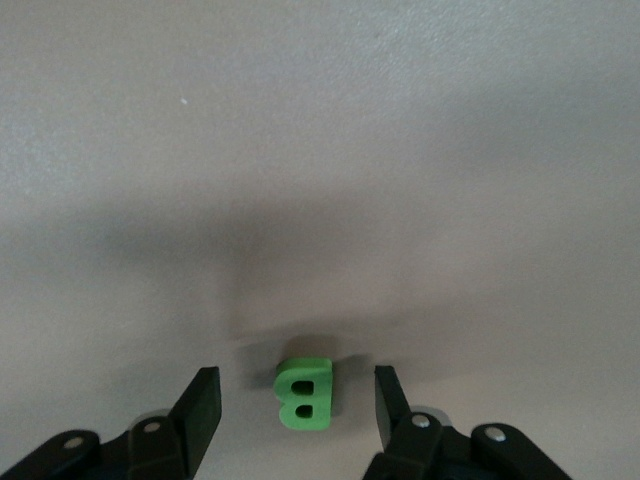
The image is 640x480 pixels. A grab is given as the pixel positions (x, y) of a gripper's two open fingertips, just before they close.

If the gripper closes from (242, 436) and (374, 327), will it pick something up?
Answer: Yes

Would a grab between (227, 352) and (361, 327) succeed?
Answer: No

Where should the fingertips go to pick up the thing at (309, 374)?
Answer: [[252, 387], [354, 386]]

